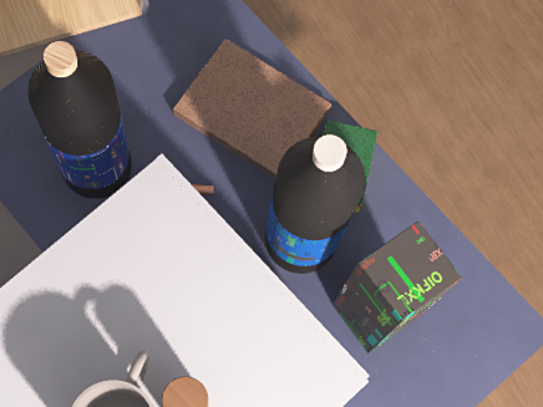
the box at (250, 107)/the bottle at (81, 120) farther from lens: The box.
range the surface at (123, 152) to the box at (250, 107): 7.2 inches.
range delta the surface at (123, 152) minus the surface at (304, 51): -42.4 inches.
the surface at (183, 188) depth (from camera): 39.9 inches.
